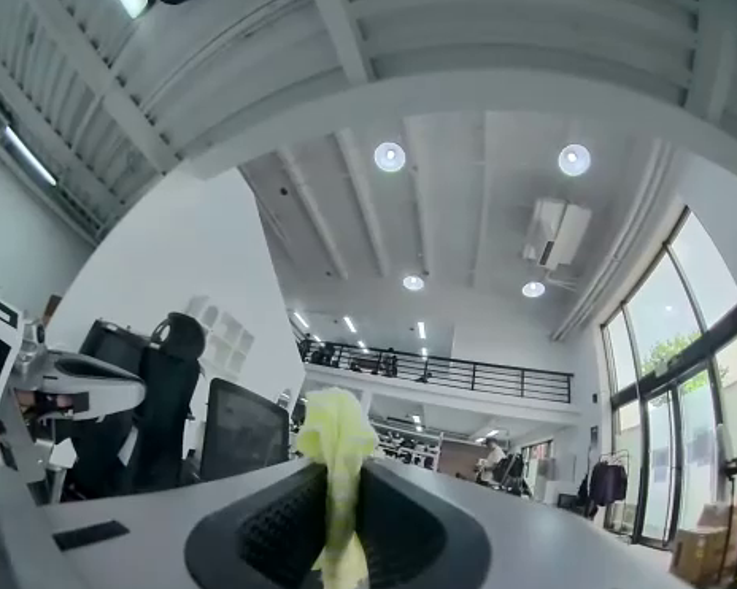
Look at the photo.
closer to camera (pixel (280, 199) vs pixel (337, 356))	pixel (280, 199)
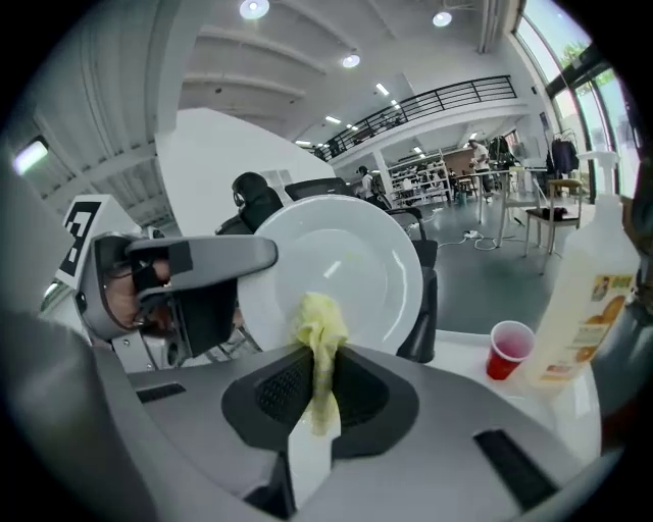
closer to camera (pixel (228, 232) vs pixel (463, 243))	pixel (228, 232)
